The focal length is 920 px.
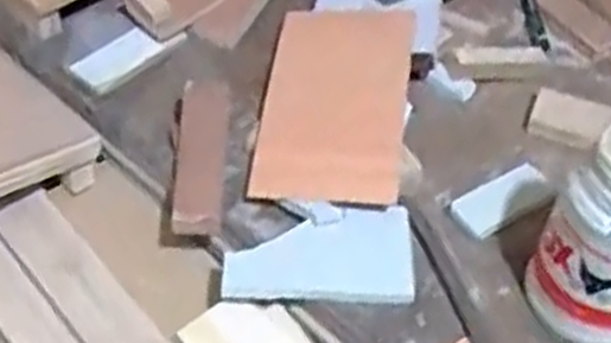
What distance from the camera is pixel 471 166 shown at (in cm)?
65.9

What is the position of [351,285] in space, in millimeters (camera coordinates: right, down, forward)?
(29, 71, 573)

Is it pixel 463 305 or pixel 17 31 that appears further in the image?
pixel 17 31

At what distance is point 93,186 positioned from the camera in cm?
64.5

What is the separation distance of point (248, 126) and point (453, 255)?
0.561 ft

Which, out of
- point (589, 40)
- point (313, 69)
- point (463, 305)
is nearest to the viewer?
point (463, 305)

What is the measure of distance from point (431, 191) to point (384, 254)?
0.070m

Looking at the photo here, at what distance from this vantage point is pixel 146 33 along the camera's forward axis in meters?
0.692

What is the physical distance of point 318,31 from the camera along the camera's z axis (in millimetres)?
687

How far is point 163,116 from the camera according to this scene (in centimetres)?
65.2

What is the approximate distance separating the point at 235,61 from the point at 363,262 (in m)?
0.199

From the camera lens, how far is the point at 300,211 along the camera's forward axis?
1.961 feet

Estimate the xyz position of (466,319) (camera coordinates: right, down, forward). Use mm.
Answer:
(100, 91, 566)

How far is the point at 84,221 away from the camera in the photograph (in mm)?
640

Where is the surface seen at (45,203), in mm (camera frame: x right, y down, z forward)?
(-178, 22, 632)

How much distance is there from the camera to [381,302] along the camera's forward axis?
57.0 cm

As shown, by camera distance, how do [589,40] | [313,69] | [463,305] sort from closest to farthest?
[463,305] < [313,69] < [589,40]

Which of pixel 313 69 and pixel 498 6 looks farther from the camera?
pixel 498 6

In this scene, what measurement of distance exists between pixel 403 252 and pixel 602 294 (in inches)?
4.99

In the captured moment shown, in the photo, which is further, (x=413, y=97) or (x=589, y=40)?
(x=589, y=40)

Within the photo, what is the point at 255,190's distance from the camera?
608 millimetres

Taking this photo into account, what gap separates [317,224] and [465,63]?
195 millimetres

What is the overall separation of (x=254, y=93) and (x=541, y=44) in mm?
237
